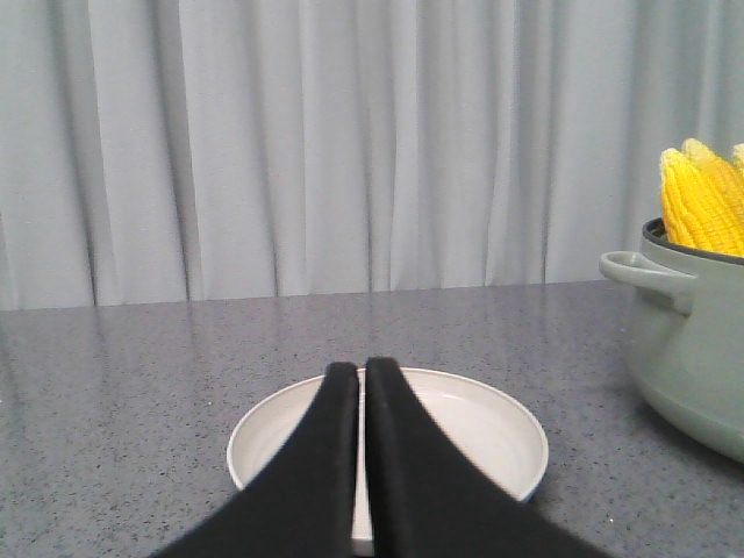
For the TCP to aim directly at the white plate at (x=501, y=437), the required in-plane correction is 9.5 centimeters to the right and 17.7 centimeters down.
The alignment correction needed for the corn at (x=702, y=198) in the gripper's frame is 24.6 centimeters to the right and 4.3 centimeters down.
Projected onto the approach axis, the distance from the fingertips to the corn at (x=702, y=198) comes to 29.1 centimeters.
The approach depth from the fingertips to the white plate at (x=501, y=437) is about 20.3 centimeters.
